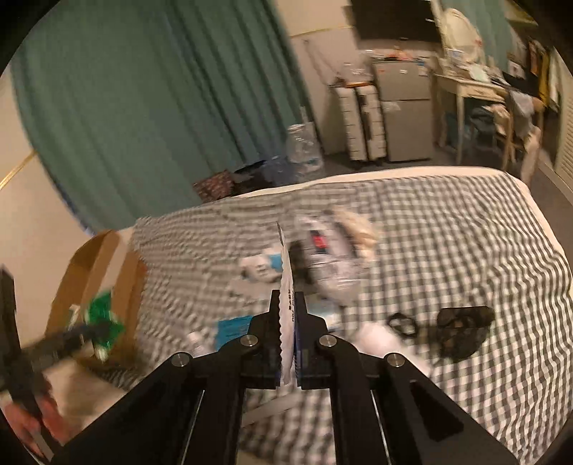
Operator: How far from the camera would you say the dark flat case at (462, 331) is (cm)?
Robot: 16.7 cm
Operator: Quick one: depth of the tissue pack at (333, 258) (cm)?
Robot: 23.6 cm
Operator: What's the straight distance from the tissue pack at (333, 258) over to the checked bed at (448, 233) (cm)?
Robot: 18.8 cm
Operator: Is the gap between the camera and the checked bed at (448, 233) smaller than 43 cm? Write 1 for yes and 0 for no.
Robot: 1
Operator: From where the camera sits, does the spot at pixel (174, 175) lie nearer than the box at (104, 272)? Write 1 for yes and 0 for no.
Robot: 0
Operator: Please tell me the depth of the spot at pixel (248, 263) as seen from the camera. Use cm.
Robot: 31.0 cm
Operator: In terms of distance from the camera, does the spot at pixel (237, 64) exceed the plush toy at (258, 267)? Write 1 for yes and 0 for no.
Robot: 1
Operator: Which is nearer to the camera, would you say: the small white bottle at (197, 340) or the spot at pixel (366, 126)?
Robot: the small white bottle at (197, 340)
